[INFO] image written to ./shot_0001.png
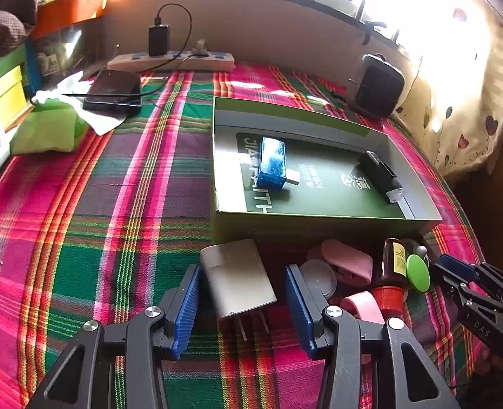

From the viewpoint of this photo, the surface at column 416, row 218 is 208 millimetres away.
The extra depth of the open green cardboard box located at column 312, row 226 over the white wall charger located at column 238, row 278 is 22 millimetres.
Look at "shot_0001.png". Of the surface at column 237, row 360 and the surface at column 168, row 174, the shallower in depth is the surface at column 237, row 360.
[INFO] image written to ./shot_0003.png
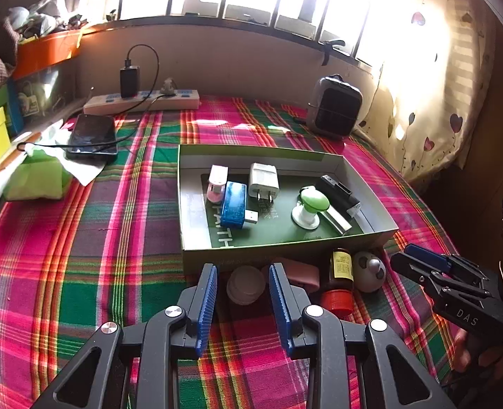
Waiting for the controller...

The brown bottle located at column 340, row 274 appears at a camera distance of 161 millimetres.
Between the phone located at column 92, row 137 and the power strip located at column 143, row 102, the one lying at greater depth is the power strip.
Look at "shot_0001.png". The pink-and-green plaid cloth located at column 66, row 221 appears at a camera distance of 120 millimetres.
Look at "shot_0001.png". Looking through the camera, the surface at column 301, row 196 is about 183 millimetres away.
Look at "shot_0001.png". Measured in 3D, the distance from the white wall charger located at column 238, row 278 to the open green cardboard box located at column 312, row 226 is 56 millimetres.
